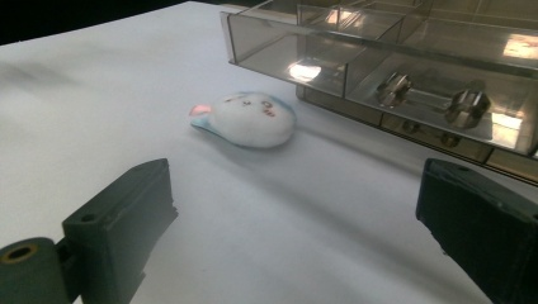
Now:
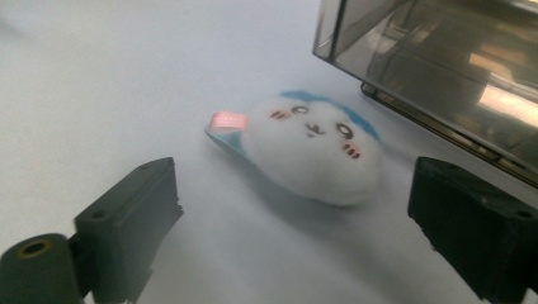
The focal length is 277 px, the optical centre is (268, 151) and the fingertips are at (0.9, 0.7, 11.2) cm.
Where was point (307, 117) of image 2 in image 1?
[245, 98]
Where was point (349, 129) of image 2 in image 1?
[269, 103]
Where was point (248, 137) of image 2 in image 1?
[212, 116]
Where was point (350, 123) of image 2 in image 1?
[271, 101]
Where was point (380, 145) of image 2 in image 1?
[292, 113]
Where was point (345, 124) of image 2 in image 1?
[267, 101]
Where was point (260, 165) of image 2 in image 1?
[219, 130]
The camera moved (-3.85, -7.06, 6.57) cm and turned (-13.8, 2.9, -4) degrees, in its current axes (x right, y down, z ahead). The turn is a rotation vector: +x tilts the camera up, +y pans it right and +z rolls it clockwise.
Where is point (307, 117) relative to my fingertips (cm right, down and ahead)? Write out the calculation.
Match in image 1: (245, 98)
Lens distortion: small
With the camera's turn undone = (245, 98) rotated by (13.8, -2.9, 4) degrees = (235, 21)
Disparity in y = 21 - 117 = -96 px
Pixels from centre = 21 - 151 = -130 px
Depth = (focal length × move down - pixels from centre × move ahead) / disparity = (277 × (-7.06) - (-130) × 6.57) / (-96) = (-1955.62 - (-854.1)) / (-96) = -1101.52 / (-96) = 11.5 cm
Right of the camera = (x - centre x) × depth / focal length = (307 - 268) × 11.5 / 277 = 1.6 cm
Down from the camera = (y - centre y) × depth / focal length = (117 - 151) × 11.5 / 277 = -1.4 cm
From the fingertips = (right, down, depth) - fingertips = (1.6, -1.4, 11.5) - (0.9, 0.7, 11.2) = (0.7, -2.1, 0.3) cm
If I closed now, would that point be between the fingertips? no
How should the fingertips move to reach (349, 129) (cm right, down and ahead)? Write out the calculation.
Match in image 1: (269, 103)
Lens distortion: small
With the camera's turn undone = (269, 103) rotated by (13.8, -2.9, 4) degrees = (261, 29)
Disparity in y = 29 - 129 = -100 px
Pixels from centre = 29 - 151 = -122 px
Depth = (focal length × move down - pixels from centre × move ahead) / disparity = (277 × (-7.06) - (-122) × 6.57) / (-100) = (-1955.62 - (-801.54)) / (-100) = -1154.08 / (-100) = 11.5 cm
Right of the camera = (x - centre x) × depth / focal length = (349 - 268) × 11.5 / 277 = 3.4 cm
Down from the camera = (y - centre y) × depth / focal length = (129 - 151) × 11.5 / 277 = -0.9 cm
From the fingertips = (right, down, depth) - fingertips = (3.4, -0.9, 11.5) - (0.9, 0.7, 11.2) = (2.5, -1.6, 0.3) cm
If I closed now, would that point be between the fingertips? maybe
